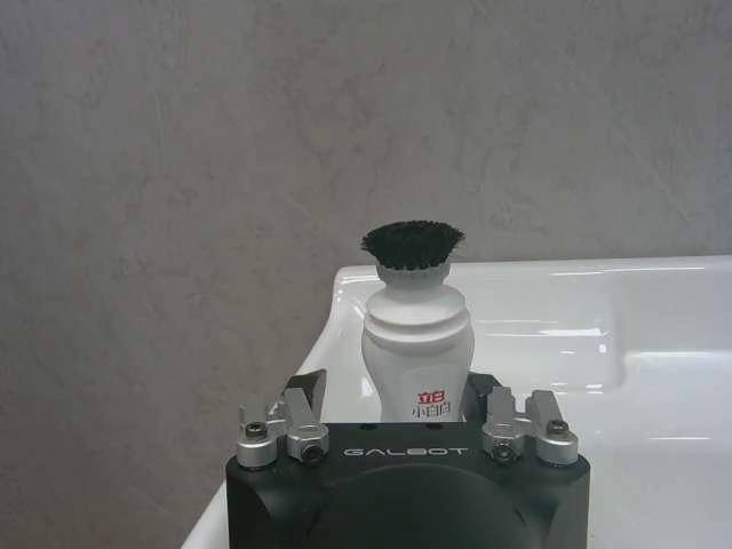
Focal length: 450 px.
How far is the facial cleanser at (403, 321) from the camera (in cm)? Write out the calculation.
Real size ≈ 3.8 cm
Edges: (364, 321), (470, 321)
Apparent size = 470 − 364 = 106 px
Depth = focal length × real size ÷ apparent size = 450 × 3.8 ÷ 106 = 16.1 cm
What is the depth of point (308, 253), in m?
0.400
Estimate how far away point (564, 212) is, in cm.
34.3
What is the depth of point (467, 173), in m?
0.348
